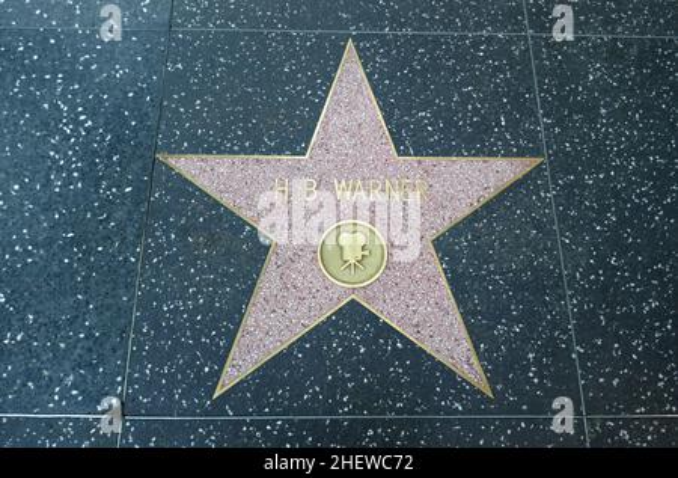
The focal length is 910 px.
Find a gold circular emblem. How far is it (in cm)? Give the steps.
Location: (351, 254)
Edge pixels: (320, 243), (384, 266)
Size in the image = √((384 − 320)² + (266 − 243)²) = 68 px
True size ≈ 15.3 cm
Depth = focal length × true size / size in the image = 910 × 15.3 / 68 = 204.8 cm
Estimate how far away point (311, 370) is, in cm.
196.1
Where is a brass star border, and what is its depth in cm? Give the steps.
Location: (353, 296)
Edge pixels: (157, 157), (440, 266)
Size in the image = √((440 − 157)² + (266 − 157)²) = 303 px
True size ≈ 70.0 cm
Depth = focal length × true size / size in the image = 910 × 70.0 / 303 = 210.2 cm
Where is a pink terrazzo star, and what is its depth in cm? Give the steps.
Location: (300, 267)
Edge pixels: (161, 159), (535, 165)
Size in the image = √((535 − 161)² + (165 − 159)²) = 374 px
True size ≈ 84.2 cm
Depth = focal length × true size / size in the image = 910 × 84.2 / 374 = 204.9 cm
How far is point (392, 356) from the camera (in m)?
1.971
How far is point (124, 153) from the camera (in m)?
2.119
